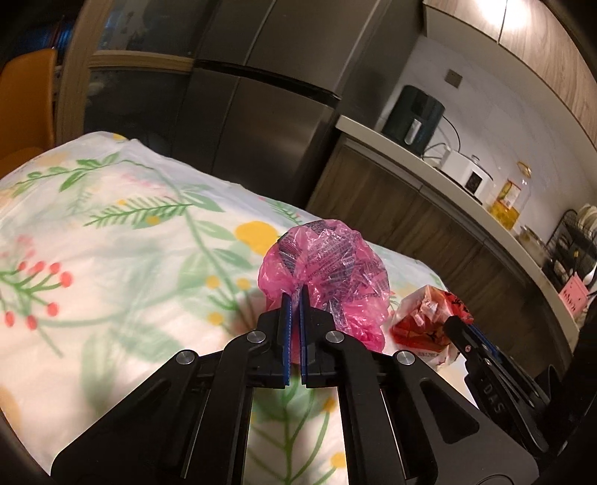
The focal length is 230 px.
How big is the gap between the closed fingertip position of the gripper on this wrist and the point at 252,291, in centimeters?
5.9

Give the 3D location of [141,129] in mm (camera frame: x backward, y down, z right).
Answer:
(-801, -515, -734)

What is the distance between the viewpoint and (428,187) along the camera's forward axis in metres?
0.624

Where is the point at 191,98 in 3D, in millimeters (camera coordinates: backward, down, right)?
(-789, -616, -460)

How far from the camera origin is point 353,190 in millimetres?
753

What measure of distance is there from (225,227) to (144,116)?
3.282 ft

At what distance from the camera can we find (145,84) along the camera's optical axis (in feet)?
2.155

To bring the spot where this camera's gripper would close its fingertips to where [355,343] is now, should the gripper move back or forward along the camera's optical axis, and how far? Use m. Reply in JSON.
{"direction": "back", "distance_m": 0.056}

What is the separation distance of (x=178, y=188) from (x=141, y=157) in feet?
0.332

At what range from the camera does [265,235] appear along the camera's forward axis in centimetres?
24.5

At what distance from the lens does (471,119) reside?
2.670 ft

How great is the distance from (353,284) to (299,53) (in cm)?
71.3

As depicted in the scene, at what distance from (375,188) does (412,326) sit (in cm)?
60.9

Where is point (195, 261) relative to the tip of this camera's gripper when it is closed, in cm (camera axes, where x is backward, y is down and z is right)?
(-4.3, -1.6, -8.2)

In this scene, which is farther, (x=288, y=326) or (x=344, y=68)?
(x=344, y=68)

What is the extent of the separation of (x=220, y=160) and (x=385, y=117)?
896 millimetres

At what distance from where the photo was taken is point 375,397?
4.9 cm

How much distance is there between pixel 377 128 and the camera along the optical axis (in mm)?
1076

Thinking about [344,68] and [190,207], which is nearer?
[190,207]

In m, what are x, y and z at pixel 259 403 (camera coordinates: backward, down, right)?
(-0.109, 0.099, -0.022)

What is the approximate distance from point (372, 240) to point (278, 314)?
735 millimetres

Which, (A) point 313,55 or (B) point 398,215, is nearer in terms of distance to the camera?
(A) point 313,55

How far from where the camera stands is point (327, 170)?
0.774 meters

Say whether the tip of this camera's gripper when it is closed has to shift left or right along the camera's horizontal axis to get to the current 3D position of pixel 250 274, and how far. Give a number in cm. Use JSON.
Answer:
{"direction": "left", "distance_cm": 3.9}

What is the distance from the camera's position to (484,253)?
0.578 meters

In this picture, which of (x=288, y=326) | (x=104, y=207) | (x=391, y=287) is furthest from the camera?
(x=391, y=287)

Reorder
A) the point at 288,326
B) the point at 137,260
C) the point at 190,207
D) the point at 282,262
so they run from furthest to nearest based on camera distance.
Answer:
the point at 190,207
the point at 137,260
the point at 282,262
the point at 288,326
